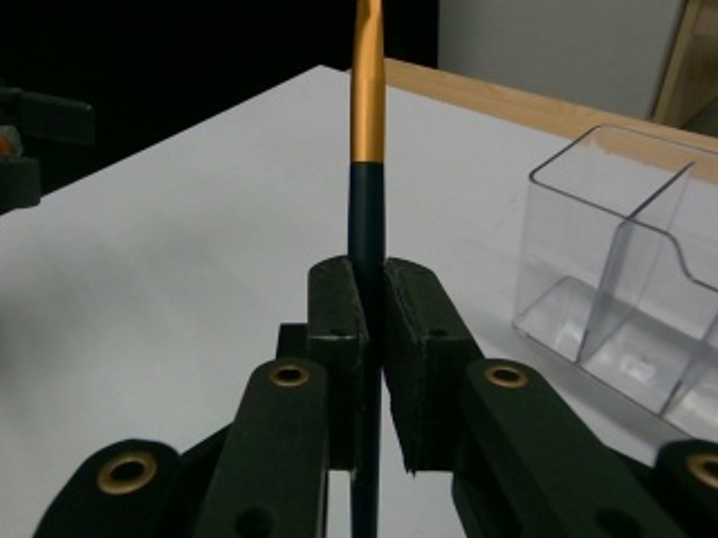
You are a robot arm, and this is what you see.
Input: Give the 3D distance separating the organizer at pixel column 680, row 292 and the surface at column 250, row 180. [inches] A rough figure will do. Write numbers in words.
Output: Fourteen inches
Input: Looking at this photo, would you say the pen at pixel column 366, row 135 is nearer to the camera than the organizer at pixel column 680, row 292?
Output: Yep
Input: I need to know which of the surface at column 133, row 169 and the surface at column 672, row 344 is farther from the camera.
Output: The surface at column 133, row 169
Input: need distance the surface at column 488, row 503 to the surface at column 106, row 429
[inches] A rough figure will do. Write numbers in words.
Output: Ten inches
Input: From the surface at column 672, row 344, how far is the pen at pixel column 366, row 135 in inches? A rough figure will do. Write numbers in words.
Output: Seven inches
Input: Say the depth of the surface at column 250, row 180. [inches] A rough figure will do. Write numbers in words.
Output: Seventeen inches
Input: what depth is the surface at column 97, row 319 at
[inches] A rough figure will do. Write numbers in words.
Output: Thirteen inches
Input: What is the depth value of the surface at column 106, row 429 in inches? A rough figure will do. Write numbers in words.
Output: Ten inches
